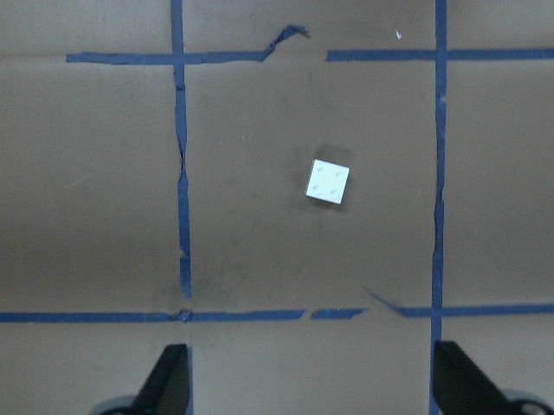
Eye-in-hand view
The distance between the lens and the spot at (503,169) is 36.8 centimeters.
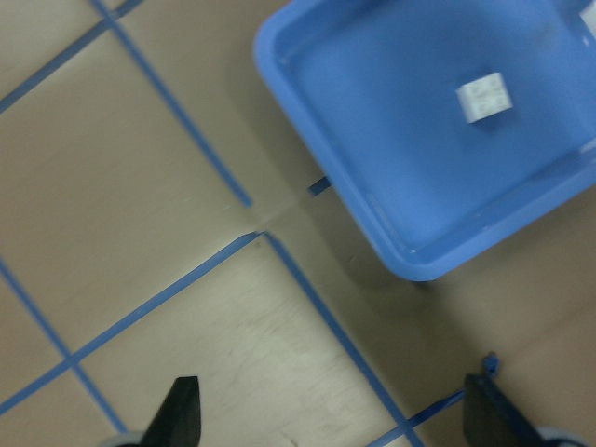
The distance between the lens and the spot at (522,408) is 41.3 centimeters.
